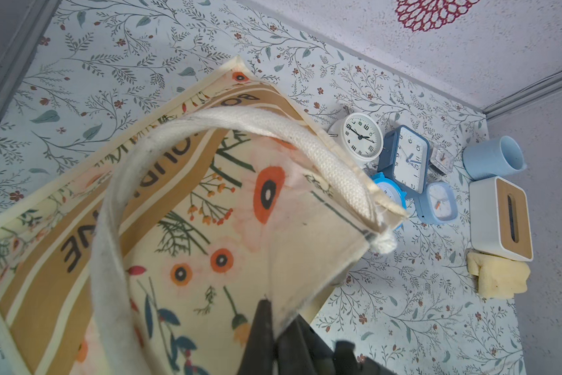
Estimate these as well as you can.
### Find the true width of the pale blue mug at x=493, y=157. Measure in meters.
0.089

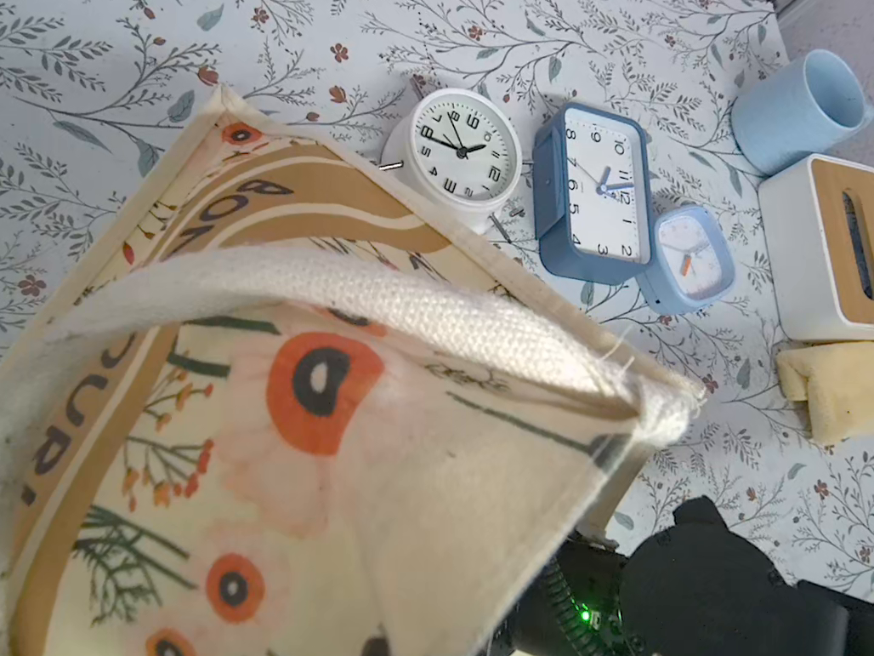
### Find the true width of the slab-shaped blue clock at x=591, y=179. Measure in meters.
0.107

